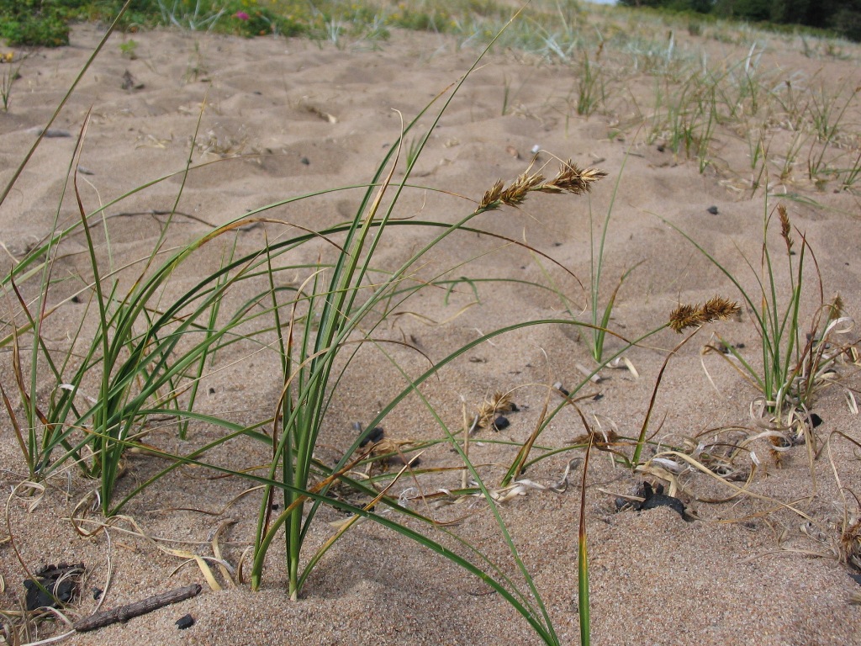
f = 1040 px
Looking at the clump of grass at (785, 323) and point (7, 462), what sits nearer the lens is point (7, 462).
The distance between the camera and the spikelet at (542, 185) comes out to 44.6 centimeters.
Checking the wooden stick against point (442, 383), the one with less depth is the wooden stick.
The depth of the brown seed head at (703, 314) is 48.2 centimeters.
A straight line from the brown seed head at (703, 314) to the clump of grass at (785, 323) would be 31.4 centimeters long.
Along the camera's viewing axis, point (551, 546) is 60.4 centimeters out.
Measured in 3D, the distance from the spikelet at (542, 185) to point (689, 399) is 38.1 centimeters.
